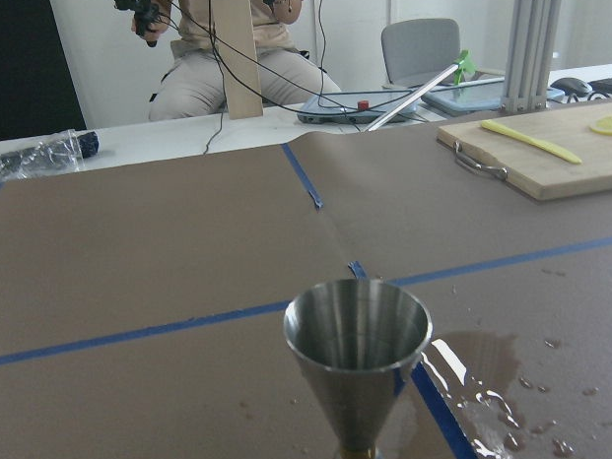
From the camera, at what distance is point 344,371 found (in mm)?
132

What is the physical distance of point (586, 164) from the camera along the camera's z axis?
0.494 m

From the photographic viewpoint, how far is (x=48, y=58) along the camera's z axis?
6.926 ft

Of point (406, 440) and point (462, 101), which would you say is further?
point (462, 101)

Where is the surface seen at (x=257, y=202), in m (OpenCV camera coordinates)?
(-0.054, -0.030, 0.515)

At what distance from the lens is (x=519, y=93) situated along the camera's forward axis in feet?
2.358

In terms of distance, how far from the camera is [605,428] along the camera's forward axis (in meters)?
0.235

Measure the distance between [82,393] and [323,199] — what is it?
30.5 cm

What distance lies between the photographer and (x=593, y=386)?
25.9 cm

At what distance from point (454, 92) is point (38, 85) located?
1906mm

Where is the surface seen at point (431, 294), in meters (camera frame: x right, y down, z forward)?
(0.095, 0.049, 0.346)

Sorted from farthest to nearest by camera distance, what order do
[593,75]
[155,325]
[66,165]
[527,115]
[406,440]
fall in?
[593,75], [66,165], [527,115], [155,325], [406,440]

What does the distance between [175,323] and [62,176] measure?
1.362 feet

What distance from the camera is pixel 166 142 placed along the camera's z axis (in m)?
1.123

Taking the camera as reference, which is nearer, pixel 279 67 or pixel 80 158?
pixel 80 158

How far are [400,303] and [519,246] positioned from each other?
27.8 centimetres

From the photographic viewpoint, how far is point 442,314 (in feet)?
1.061

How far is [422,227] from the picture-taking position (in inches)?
17.18

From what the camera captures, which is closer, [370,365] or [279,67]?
[370,365]

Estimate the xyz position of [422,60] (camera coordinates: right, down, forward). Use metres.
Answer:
(0.558, -0.812, 2.201)

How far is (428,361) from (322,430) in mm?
82

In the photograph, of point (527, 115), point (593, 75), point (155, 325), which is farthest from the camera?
point (593, 75)

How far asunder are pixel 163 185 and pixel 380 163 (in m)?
0.279
